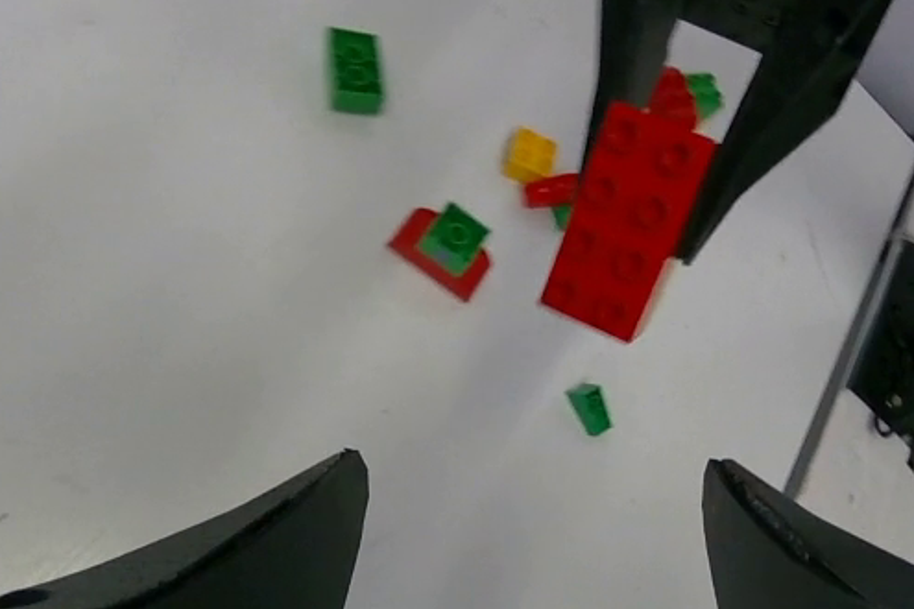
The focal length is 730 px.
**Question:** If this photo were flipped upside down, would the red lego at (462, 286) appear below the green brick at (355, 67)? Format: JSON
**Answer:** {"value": "no"}

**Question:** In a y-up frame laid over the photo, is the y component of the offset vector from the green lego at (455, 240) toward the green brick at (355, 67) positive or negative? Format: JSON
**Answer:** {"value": "positive"}

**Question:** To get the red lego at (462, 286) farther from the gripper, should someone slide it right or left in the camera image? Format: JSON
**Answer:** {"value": "left"}

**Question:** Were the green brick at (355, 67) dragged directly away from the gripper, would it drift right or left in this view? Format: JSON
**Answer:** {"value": "left"}

